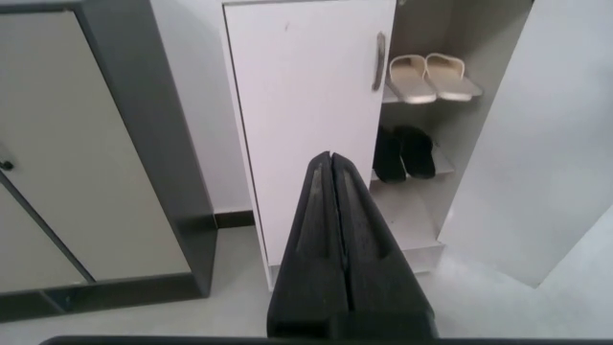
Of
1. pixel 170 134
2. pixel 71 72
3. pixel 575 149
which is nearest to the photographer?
pixel 71 72

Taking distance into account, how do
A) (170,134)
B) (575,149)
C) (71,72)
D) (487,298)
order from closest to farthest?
1. (71,72)
2. (575,149)
3. (170,134)
4. (487,298)

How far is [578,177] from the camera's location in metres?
0.602

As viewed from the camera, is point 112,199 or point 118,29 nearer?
point 118,29

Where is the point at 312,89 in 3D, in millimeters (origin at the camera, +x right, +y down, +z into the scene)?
(11, -154, 545)

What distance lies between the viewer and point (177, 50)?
75.0 centimetres

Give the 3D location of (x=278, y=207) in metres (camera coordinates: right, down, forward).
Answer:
(-0.067, 0.071, 0.727)

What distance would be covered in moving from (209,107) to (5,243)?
55.9cm

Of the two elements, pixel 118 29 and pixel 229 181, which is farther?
pixel 229 181

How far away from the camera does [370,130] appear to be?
614 millimetres

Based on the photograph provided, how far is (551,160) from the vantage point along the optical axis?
0.615 meters

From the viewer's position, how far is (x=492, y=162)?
68.5 cm

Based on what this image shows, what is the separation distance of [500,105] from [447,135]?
206 millimetres

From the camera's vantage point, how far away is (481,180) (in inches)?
28.38

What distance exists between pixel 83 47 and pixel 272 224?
0.504 m

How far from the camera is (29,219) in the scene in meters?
0.655

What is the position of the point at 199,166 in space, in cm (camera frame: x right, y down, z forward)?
(-33.8, -3.4, 97.9)

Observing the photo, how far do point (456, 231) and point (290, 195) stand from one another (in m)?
0.472

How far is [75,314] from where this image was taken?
0.905 m

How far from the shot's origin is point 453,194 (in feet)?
2.610

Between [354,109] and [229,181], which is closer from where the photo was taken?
[354,109]

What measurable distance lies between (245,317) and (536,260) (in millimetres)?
778

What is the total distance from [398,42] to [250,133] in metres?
0.478
